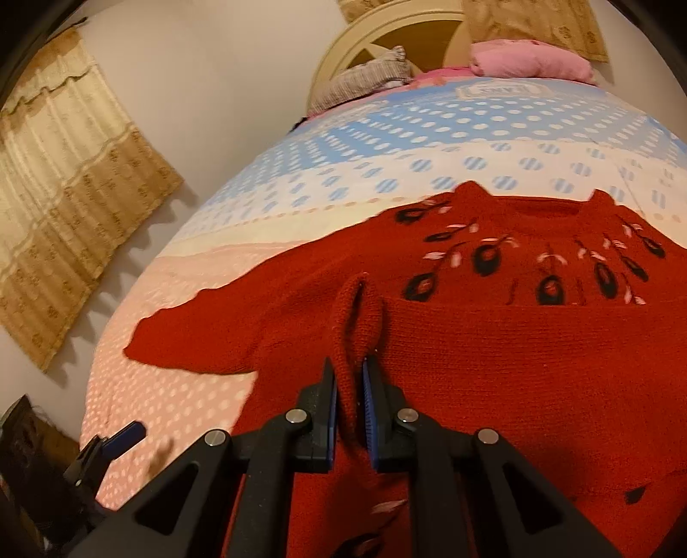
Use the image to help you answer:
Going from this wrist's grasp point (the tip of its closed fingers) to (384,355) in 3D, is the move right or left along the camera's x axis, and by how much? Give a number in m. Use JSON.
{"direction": "right", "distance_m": 0.022}

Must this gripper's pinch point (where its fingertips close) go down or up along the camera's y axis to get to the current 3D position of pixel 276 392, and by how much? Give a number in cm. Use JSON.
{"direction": "down", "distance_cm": 2.9}

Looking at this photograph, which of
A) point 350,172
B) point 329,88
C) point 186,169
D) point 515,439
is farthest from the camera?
point 186,169

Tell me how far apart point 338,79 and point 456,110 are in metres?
1.11

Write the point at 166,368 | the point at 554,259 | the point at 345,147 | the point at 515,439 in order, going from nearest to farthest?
the point at 515,439, the point at 554,259, the point at 166,368, the point at 345,147

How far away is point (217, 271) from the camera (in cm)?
37.6

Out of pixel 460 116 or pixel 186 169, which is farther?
pixel 186 169

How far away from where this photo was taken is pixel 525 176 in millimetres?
221

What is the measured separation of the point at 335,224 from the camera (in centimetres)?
30.4

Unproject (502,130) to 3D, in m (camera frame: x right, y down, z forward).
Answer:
(0.258, -0.273, 0.312)

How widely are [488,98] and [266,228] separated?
25.09 inches

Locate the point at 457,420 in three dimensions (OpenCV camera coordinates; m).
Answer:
(0.055, 0.062, 0.113)

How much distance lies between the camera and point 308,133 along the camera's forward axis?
0.88 metres

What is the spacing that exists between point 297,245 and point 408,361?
0.709 feet

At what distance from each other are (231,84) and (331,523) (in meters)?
2.52

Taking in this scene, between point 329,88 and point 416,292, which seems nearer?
point 416,292

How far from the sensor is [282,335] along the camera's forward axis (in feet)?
0.65

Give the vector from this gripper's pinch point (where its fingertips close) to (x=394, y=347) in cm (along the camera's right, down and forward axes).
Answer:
(2.8, -0.6, 2.2)

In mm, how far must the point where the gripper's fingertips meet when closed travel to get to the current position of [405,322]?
50

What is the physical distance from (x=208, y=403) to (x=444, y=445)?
21.9 centimetres

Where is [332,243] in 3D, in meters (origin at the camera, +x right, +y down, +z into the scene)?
(-0.013, -0.055, 0.271)

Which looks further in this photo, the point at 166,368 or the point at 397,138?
the point at 397,138

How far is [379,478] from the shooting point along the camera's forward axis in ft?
0.36

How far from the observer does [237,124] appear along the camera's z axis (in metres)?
1.66

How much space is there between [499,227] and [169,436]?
14.35 inches

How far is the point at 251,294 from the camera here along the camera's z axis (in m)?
0.28

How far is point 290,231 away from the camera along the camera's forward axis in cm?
34.5
